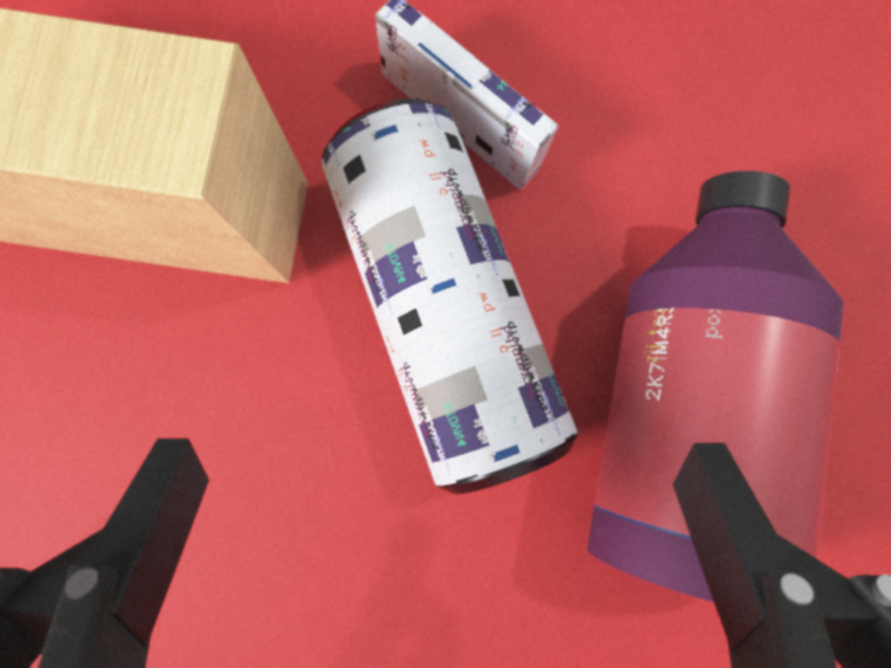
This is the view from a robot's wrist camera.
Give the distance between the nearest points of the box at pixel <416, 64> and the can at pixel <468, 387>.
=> 0.008 m
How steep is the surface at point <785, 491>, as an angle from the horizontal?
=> 11 degrees
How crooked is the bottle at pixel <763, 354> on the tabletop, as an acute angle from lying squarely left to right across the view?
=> 78 degrees
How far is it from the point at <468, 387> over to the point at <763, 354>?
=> 0.088 m
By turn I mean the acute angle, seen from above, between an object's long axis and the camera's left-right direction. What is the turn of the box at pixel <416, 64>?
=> 41 degrees
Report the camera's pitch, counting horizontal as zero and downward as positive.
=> 81 degrees
